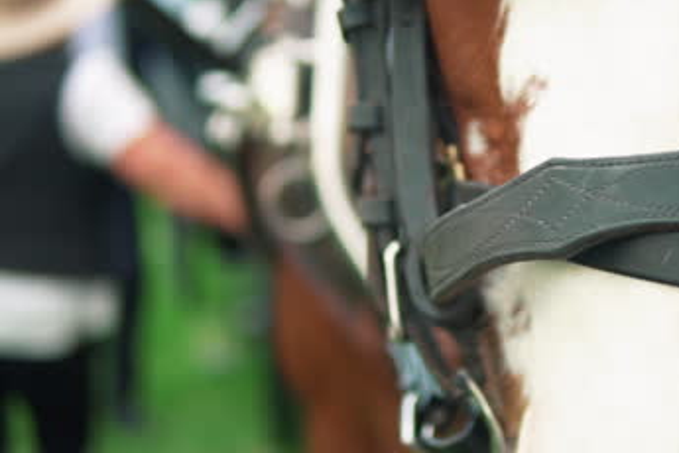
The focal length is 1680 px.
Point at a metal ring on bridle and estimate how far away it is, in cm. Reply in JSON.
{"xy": [274, 201], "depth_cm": 128.2}
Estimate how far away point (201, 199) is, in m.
1.562
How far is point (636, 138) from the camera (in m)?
0.726
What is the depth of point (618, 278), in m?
0.727
